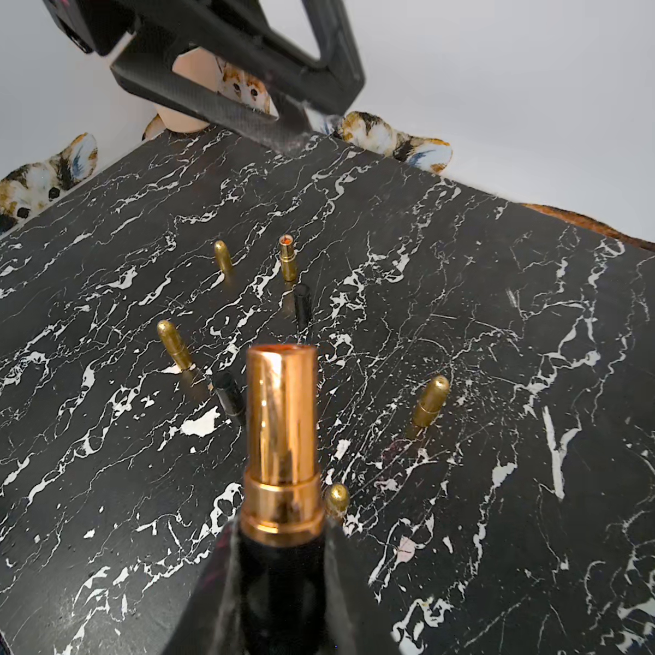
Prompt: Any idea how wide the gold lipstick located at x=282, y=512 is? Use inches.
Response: 0.5 in

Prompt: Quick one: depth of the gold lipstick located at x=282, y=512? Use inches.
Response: 2.8 in

